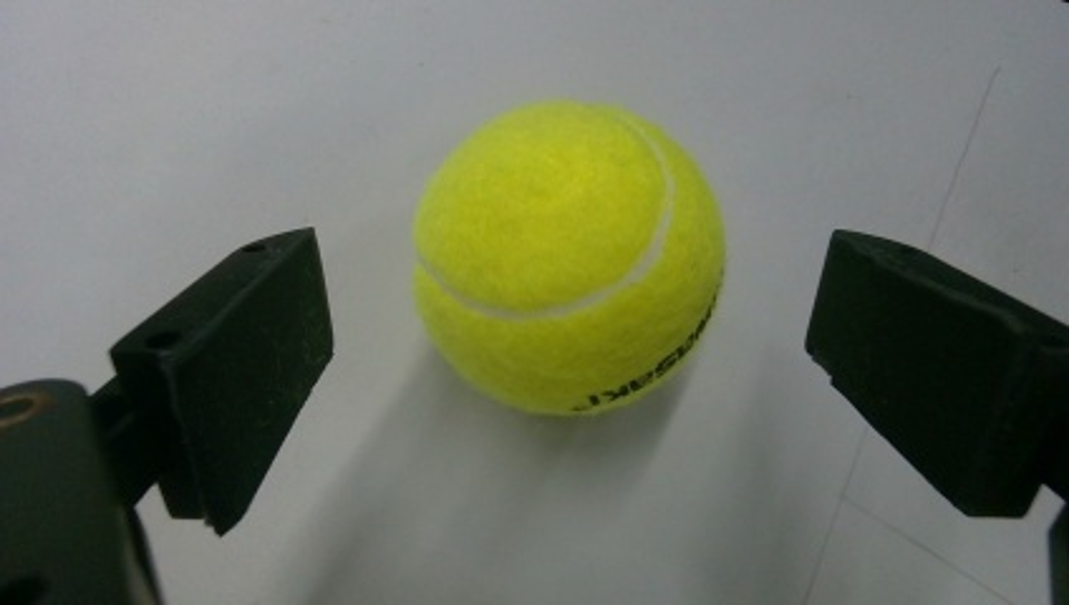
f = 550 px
Would the yellow-green tennis ball make it through a 4 inches-wide passage?
A) Yes
B) No
A
